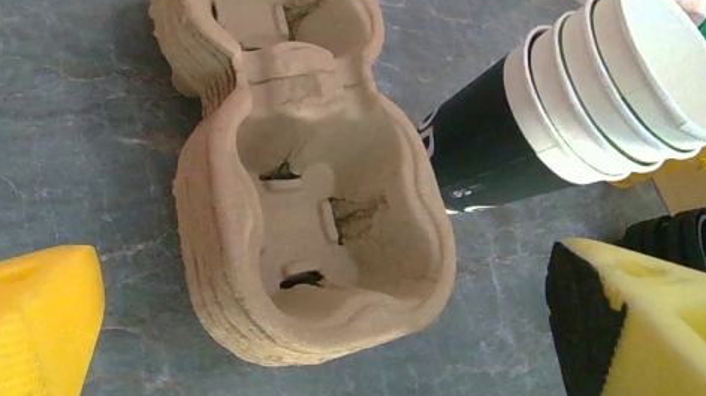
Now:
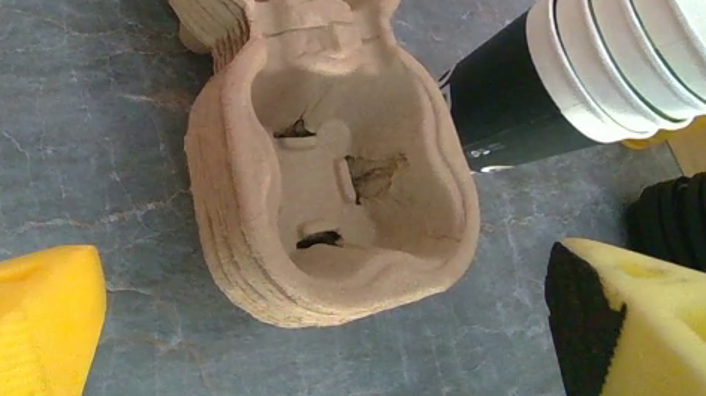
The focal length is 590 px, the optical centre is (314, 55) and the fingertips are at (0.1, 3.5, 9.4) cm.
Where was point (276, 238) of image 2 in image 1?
[257, 279]
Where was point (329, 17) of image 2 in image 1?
[312, 65]
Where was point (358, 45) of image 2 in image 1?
[340, 92]
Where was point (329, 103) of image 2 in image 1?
[313, 147]
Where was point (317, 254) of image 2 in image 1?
[298, 295]
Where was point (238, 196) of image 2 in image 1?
[222, 238]
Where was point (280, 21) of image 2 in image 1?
[265, 70]
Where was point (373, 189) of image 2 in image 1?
[354, 230]
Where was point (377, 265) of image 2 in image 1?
[355, 305]
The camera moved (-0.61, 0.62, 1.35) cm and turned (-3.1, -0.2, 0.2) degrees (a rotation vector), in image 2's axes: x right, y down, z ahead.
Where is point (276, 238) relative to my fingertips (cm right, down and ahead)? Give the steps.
Match in image 1: (257, 279)
Lens distortion: small
With the camera's turn undone = (257, 279) rotated by (3.1, 0.2, -0.2) degrees = (261, 243)
Disparity in x = 261 - 276 = -15 px
Pixels from centre = 261 - 314 = -53 px
Depth = (focal length * move right - pixels from centre * move ahead) / disparity = (590 * (-0.61) - (-53) * 1.35) / (-15) = (-359.9 - (-71.55)) / (-15) = -288.35 / (-15) = 19.2 cm
Right of the camera = (x - centre x) * depth / focal length = (276 - 314) * 19.2 / 590 = -1.2 cm
Down from the camera = (y - centre y) * depth / focal length = (238 - 55) * 19.2 / 590 = 6.0 cm
From the fingertips = (right, down, depth) - fingertips = (-1.2, 6.0, 19.2) - (0.1, 3.5, 9.4) = (-1.3, 2.5, 9.8) cm
Between the fingers? no
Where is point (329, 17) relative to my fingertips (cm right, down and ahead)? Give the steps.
Match in image 1: (312, 65)
Lens distortion: small
With the camera's turn undone = (312, 65) rotated by (3.1, 0.2, -0.2) degrees = (314, 33)
Disparity in y = 33 - 17 = 16 px
Pixels from centre = 33 - 55 = -22 px
Depth = (focal length * move down - pixels from centre * move ahead) / disparity = (590 * 0.62 - (-22) * 1.35) / 16 = (365.8 - (-29.7)) / 16 = 395.5 / 16 = 24.7 cm
Right of the camera = (x - centre x) * depth / focal length = (329 - 314) * 24.7 / 590 = 0.6 cm
Down from the camera = (y - centre y) * depth / focal length = (17 - 55) * 24.7 / 590 = -1.6 cm
From the fingertips = (right, down, depth) - fingertips = (0.6, -1.6, 24.7) - (0.1, 3.5, 9.4) = (0.5, -5.1, 15.3) cm
Between the fingers? no
